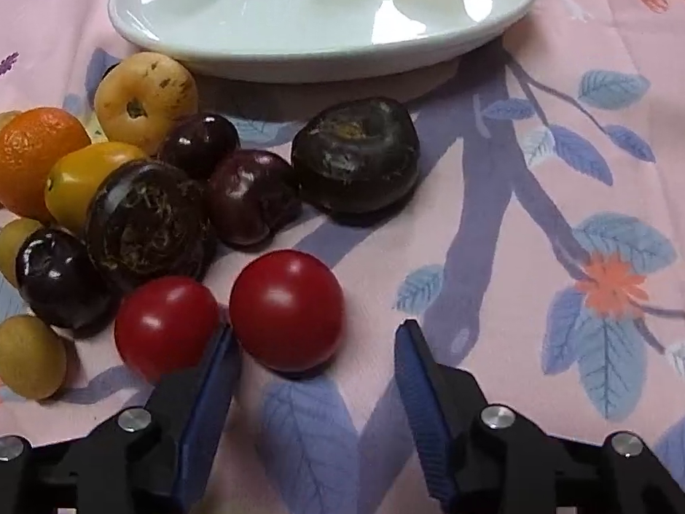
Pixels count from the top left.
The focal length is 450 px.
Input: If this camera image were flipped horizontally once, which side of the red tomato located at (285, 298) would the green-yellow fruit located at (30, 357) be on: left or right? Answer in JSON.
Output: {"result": "right"}
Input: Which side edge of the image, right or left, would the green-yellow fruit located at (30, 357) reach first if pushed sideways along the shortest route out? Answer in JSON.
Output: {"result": "left"}
